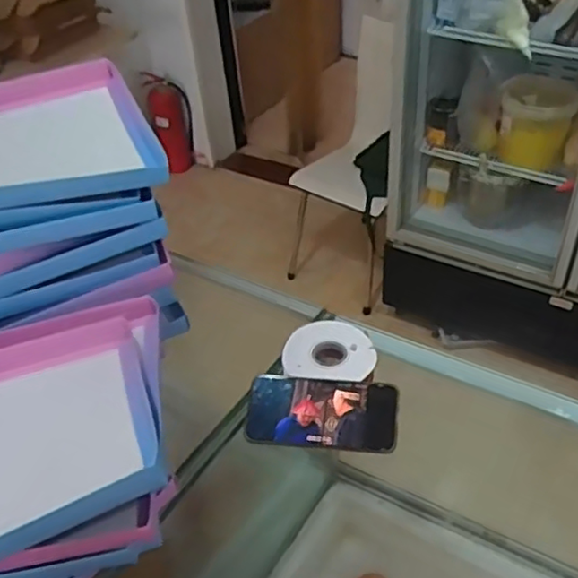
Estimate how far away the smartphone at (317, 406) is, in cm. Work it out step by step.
Opposite edges: (247, 408), (397, 420)
Real span parallel to the image plane: about 16.2 cm
Apparent span = sqrt((397 - 247)^2 + (420 - 408)^2) = 150 px
Focal length: about 640 px
Distance = focal length * real span / apparent span = 640 * 16.2 / 150 = 69.1 cm
